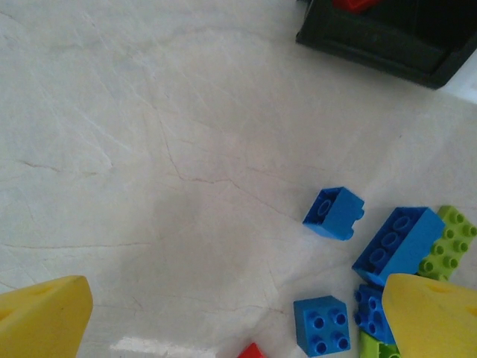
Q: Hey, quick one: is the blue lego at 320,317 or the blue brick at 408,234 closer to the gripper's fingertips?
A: The blue lego.
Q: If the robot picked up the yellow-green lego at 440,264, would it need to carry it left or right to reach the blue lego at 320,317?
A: Left.
